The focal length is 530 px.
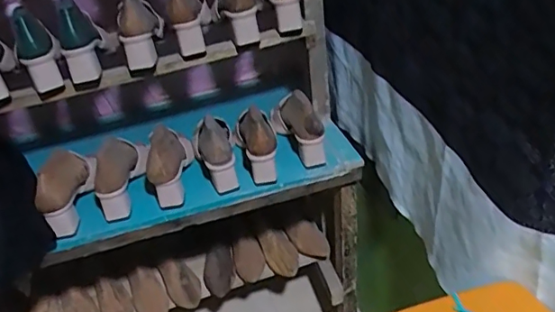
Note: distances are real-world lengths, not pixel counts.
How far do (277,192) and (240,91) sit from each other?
0.520m

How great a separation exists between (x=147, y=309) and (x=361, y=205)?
558 mm

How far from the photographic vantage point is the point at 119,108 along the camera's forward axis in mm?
1241

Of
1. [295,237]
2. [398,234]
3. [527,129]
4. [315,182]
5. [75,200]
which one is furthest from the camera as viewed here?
[295,237]

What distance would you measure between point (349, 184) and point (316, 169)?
93mm

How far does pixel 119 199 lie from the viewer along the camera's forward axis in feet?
3.072

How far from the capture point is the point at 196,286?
1284 mm

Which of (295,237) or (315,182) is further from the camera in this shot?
(295,237)

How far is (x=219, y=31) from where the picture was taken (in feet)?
3.814

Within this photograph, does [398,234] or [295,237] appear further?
[295,237]

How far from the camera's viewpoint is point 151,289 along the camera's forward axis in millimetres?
1294

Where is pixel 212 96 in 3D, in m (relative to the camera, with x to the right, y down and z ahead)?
(-0.173, -0.159, 1.400)

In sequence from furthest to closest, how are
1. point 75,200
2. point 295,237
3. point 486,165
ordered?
point 295,237
point 75,200
point 486,165

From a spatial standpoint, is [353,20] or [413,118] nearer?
[413,118]

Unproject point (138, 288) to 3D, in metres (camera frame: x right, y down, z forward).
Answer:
(-0.336, 0.319, 1.279)

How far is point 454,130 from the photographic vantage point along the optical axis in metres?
0.722

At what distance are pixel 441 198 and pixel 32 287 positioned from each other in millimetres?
979

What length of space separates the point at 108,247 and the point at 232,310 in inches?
25.72

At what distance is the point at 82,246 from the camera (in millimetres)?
924

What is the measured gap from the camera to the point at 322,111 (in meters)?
1.281

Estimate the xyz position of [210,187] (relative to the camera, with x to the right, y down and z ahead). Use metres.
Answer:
(-0.136, 0.063, 1.069)

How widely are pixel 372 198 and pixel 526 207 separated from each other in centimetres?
62.5

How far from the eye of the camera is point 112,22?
1325 mm
